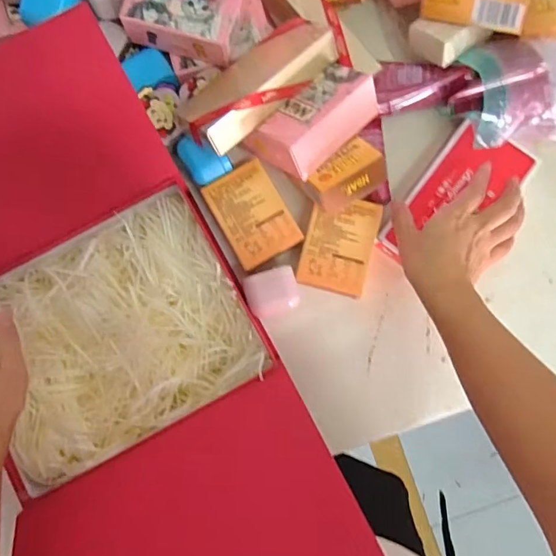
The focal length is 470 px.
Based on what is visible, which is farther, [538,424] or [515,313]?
[515,313]

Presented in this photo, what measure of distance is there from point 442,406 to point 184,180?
36.6 cm

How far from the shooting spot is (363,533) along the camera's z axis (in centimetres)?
31.4

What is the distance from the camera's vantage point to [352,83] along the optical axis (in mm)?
447

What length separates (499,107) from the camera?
45.4cm

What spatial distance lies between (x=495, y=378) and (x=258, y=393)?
0.617 feet

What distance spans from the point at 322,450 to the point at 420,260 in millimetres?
181

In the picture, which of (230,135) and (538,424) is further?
(230,135)

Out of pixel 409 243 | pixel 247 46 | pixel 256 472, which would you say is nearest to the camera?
pixel 256 472

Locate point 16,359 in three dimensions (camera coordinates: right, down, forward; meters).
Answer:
(-0.230, 0.071, 0.404)

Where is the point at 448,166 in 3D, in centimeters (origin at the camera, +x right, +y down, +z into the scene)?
(17.9, -12.0, 50.5)

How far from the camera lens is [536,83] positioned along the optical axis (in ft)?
1.614

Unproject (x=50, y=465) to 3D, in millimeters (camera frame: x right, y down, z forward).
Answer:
(-213, 174, 436)

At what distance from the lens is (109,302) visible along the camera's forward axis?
458 millimetres

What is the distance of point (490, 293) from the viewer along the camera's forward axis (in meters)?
0.523

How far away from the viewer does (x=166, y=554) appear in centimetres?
35.2

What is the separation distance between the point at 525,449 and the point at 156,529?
0.894 ft

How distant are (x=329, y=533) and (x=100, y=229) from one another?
329 millimetres

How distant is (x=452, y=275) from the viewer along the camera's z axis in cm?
40.2

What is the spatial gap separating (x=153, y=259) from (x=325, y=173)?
188mm

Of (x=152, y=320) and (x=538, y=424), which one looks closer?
(x=538, y=424)

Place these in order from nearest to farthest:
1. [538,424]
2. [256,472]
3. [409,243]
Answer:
[538,424]
[256,472]
[409,243]

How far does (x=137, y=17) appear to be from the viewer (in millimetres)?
443
